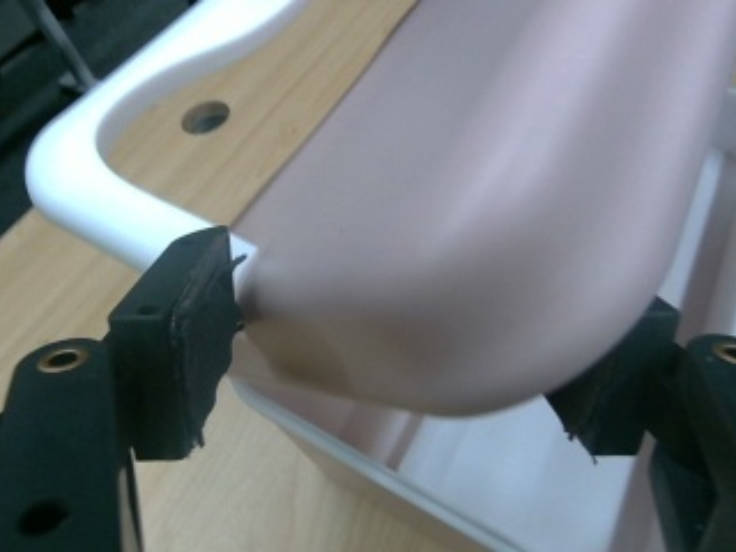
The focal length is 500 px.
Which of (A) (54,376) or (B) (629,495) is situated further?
(B) (629,495)

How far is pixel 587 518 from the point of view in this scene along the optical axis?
16.6 cm

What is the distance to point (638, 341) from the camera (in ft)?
0.259

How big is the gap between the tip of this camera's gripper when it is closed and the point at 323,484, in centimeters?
19.9

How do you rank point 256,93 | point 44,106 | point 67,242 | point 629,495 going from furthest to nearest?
point 44,106, point 256,93, point 67,242, point 629,495

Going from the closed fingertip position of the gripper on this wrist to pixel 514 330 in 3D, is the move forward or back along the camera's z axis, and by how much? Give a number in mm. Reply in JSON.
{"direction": "back", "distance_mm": 38}

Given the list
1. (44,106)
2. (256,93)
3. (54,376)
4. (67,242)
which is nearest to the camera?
(54,376)

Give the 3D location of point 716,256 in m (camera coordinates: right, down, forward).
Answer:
(0.141, -0.008, 0.209)

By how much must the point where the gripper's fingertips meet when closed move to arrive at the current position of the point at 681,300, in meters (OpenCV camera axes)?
(0.121, 0.002, 0.090)

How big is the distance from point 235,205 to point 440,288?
0.360 m

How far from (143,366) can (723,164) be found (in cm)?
26.0

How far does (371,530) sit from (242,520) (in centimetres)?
7.2

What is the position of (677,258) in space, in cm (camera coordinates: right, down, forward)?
(12.9, -0.7, 21.6)

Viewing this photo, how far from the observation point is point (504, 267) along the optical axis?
2.92 inches

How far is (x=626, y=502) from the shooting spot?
0.549 ft

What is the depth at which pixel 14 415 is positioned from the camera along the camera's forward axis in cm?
5.7

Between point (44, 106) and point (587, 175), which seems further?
point (44, 106)

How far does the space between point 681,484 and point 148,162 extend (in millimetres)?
477

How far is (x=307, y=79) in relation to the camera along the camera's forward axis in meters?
0.490

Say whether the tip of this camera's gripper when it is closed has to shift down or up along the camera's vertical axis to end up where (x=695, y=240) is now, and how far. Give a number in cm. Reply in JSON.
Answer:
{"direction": "up", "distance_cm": 2.3}

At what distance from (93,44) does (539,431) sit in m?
2.283

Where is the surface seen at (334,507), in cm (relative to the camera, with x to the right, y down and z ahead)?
(-1.9, 12.6, 27.1)

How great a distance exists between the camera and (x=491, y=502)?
0.565ft

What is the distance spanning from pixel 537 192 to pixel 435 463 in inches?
5.16

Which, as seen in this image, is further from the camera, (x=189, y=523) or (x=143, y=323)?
(x=189, y=523)

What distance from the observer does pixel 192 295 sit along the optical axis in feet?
0.254

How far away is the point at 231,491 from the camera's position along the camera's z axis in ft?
0.923
